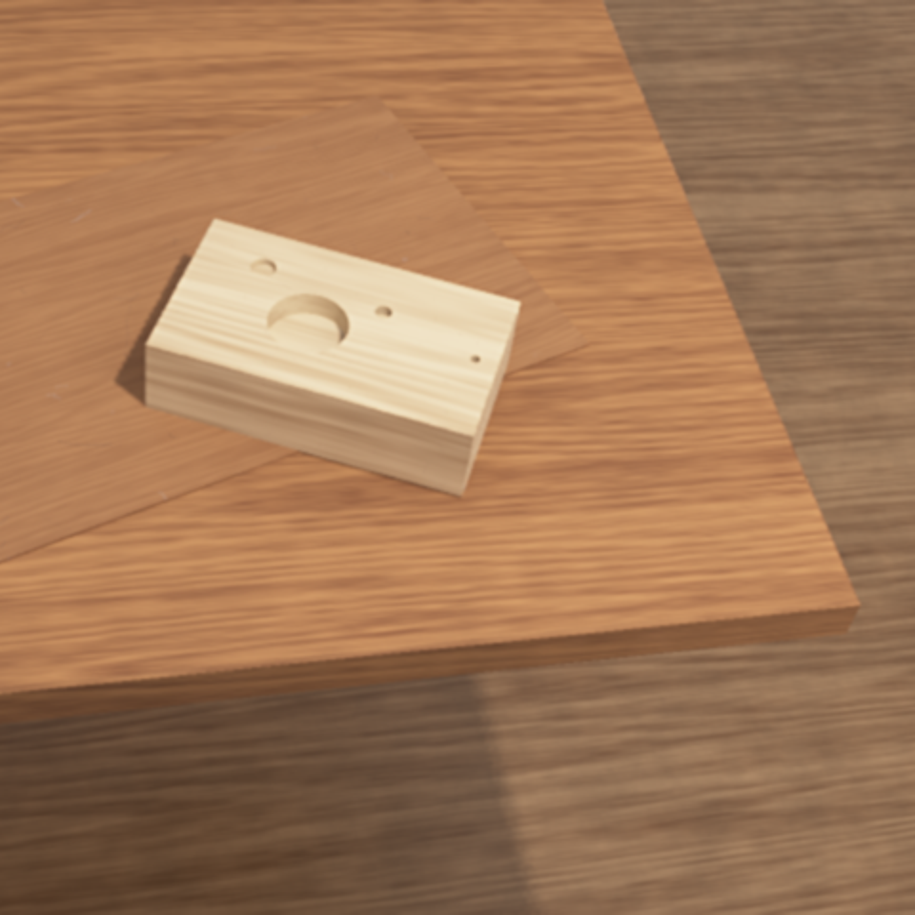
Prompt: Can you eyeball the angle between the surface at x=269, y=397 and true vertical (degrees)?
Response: 0

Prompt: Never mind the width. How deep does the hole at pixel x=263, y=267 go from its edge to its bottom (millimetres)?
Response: 4

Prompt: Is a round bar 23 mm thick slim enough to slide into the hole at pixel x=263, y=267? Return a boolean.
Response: false

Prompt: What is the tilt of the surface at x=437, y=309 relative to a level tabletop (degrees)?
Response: 0

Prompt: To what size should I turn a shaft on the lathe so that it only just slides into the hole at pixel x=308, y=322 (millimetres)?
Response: 40

